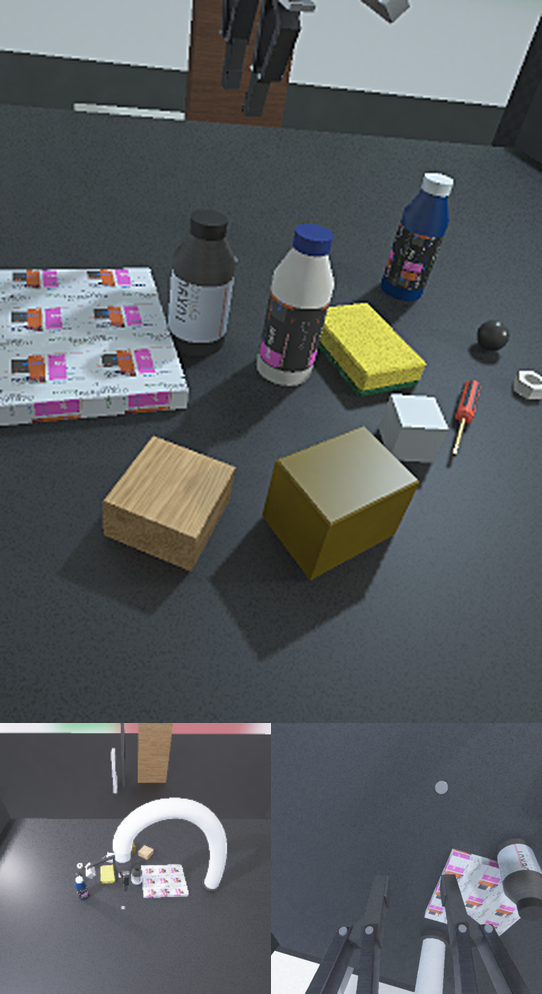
Distance, the bottle near (522, 878) to point (458, 790), in centimeters?
Answer: 14.7cm
Out of point (480, 848) and the coin near (441, 787), which is closer in?
Answer: the coin near (441, 787)
Is the bottle near (522, 878) more distant from the camera than 10cm? Answer yes or no.
Answer: yes
Does the box near (479, 891) or point (527, 813) sit farther from the camera?
Answer: the box near (479, 891)
